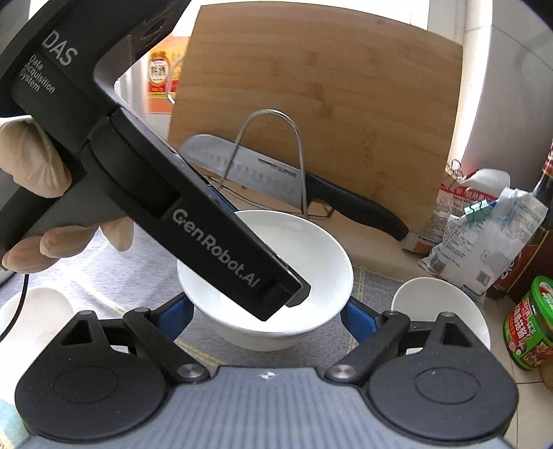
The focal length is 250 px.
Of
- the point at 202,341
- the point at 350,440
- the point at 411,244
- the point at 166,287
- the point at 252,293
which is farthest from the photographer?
the point at 411,244

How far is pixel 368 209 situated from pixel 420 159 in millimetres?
88

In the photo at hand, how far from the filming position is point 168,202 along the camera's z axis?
0.217 feet

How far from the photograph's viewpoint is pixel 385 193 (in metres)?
0.267

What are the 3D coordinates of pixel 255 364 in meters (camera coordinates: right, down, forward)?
(-0.009, 0.105, 0.192)

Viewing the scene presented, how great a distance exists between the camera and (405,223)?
269 millimetres

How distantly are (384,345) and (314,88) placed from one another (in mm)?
275

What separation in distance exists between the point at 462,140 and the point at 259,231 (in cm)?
34.1

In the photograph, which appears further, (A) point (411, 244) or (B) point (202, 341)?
(A) point (411, 244)

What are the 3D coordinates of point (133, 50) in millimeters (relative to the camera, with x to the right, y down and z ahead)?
(-65, -91, 87)

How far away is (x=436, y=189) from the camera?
246 mm

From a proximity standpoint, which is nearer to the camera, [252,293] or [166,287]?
[252,293]

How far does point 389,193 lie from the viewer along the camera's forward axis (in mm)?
266

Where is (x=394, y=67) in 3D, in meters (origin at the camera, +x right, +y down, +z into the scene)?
(0.144, -0.191, 0.218)

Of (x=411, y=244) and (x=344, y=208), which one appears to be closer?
(x=344, y=208)

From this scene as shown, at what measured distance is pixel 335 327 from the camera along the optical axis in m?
0.225

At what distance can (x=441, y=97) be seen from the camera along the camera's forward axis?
21.1 centimetres

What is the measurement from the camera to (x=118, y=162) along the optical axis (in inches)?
2.39

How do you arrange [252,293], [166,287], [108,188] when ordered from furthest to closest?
[166,287]
[252,293]
[108,188]

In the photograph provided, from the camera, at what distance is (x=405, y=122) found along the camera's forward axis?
23.6cm

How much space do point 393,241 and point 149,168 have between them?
0.347m

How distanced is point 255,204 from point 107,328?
1.010 ft

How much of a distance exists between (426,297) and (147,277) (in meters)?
0.285
